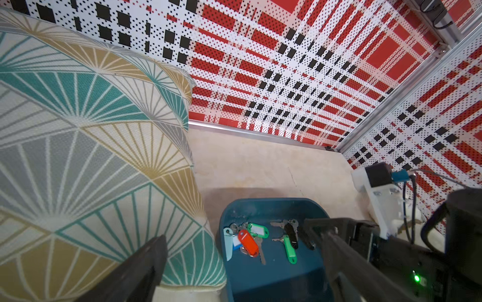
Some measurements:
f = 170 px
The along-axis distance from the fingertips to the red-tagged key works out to 148 mm.
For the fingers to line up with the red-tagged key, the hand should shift 3 mm to the right.
